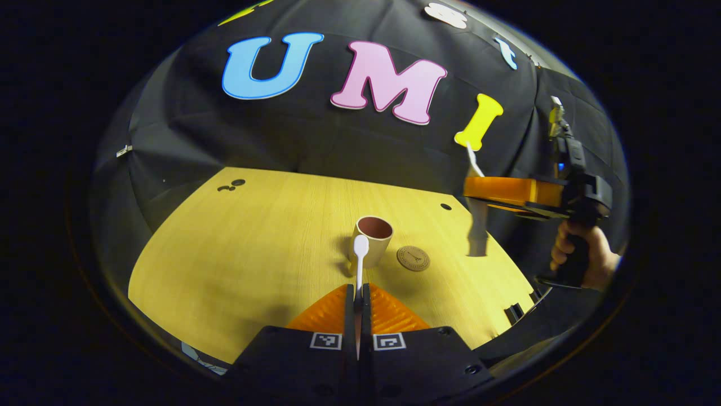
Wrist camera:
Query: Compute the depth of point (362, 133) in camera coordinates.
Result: 56.9 cm.
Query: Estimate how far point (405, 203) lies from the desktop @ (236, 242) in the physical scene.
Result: 56.0 cm.
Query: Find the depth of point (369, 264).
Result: 35.4 cm.
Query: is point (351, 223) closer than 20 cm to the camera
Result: No.
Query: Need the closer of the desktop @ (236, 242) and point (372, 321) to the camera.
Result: Point (372, 321).
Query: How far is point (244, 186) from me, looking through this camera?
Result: 52.4 cm.
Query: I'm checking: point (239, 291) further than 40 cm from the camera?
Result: No.
